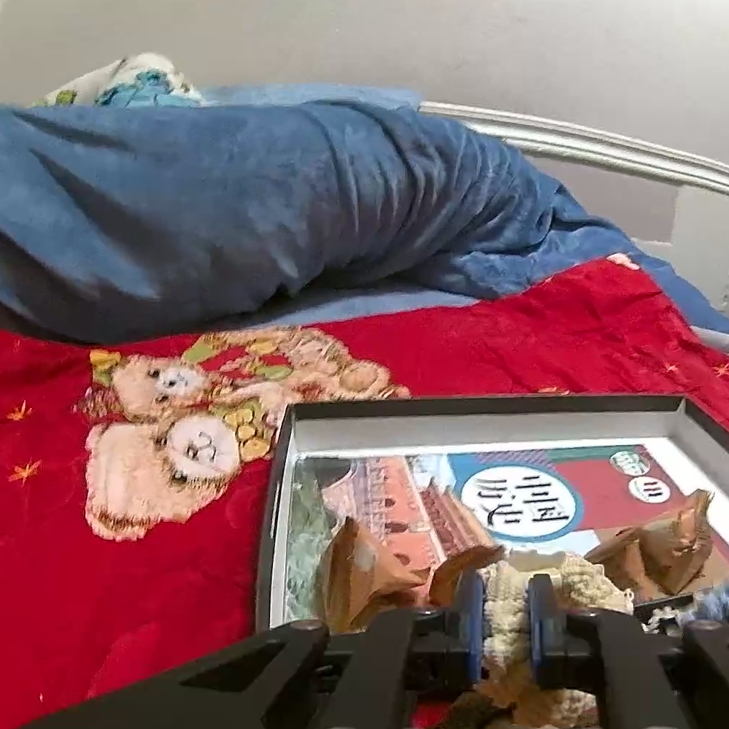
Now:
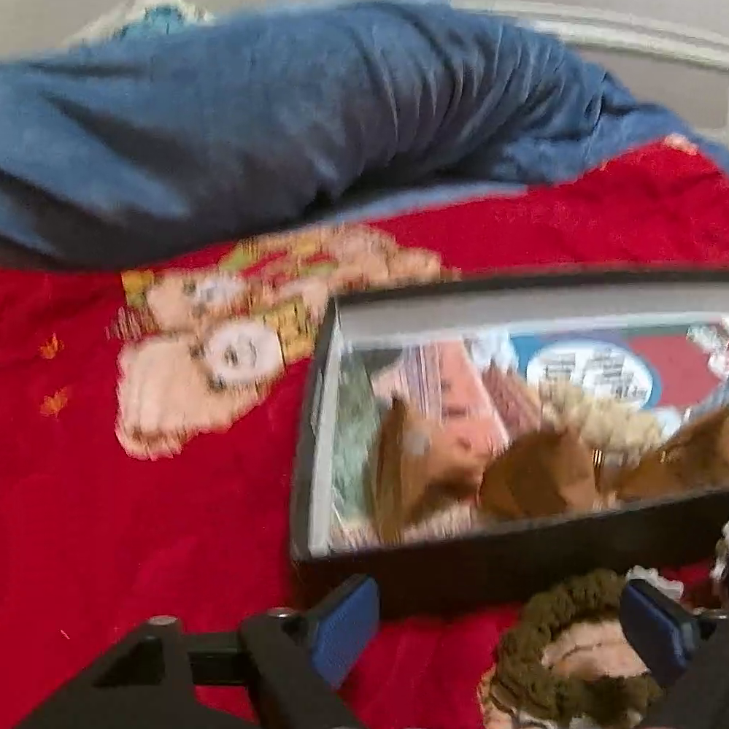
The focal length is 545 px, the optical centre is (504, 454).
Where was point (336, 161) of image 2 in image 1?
[297, 261]
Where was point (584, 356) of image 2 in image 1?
[515, 478]
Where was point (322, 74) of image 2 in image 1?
[294, 172]
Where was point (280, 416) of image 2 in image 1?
[237, 515]
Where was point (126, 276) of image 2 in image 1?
[94, 352]
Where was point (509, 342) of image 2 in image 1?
[448, 461]
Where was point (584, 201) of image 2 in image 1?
[527, 318]
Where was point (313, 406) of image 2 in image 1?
[272, 510]
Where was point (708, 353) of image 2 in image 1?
[629, 478]
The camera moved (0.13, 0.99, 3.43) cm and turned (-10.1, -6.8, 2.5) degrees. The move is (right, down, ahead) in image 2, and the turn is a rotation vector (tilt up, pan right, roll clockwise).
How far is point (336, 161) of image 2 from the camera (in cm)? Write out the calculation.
Match in image 1: (297, 261)
Lens distortion: too large to triangulate
Estimated depth ≈ 57.4 cm
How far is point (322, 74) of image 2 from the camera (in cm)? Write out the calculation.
Match in image 1: (294, 172)
Lens distortion: too large to triangulate
Estimated depth ≈ 47.7 cm
